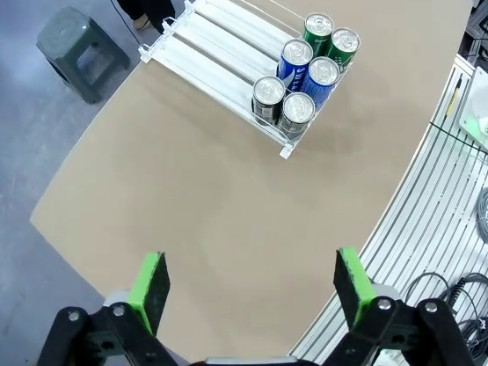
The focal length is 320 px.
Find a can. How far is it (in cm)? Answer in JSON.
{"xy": [296, 57], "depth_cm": 49.2}
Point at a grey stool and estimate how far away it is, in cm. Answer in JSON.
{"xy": [71, 32], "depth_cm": 119.0}
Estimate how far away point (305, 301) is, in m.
0.55
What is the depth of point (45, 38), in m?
1.18
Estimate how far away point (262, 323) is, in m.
0.54
